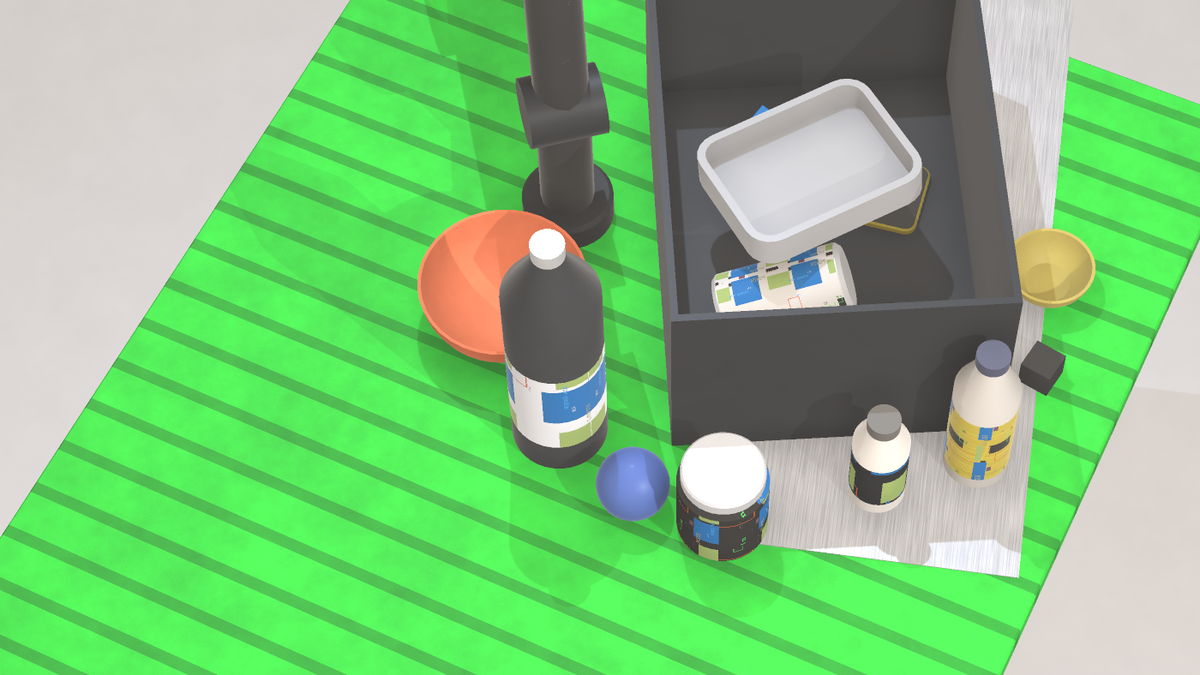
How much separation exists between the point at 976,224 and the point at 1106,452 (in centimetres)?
80.7

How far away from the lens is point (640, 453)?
2660 mm

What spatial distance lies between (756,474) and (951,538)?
0.671ft

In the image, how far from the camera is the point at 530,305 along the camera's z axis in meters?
2.513

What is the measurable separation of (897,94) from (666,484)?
508 millimetres

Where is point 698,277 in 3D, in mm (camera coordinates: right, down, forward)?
(93, -57, 2821)

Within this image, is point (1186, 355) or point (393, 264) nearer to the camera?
point (393, 264)

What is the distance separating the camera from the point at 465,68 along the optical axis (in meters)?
2.956

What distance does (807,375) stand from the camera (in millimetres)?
2634

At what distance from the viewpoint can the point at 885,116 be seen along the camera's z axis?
275.2cm

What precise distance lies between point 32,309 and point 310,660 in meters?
1.135

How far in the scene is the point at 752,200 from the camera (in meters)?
2.745

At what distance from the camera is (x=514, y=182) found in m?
2.886

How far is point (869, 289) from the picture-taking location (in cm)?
281.0

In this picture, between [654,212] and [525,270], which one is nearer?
[525,270]

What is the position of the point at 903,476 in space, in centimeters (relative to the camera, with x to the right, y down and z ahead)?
(27.0, 12.4, 265.7)
